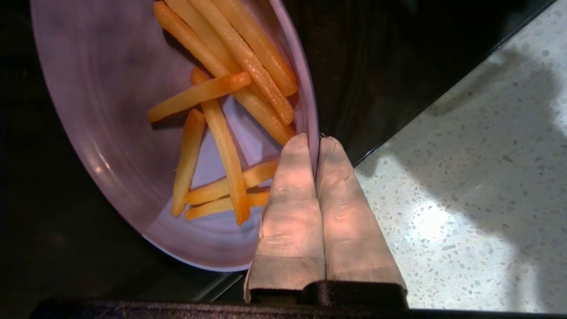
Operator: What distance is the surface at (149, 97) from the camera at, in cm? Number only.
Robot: 20.1
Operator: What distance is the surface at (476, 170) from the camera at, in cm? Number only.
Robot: 17.3
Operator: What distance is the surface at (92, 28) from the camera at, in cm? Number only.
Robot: 17.8
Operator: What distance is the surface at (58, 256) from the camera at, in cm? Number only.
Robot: 24.9
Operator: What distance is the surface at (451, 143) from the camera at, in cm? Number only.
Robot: 17.7
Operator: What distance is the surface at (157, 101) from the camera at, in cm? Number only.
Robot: 20.2
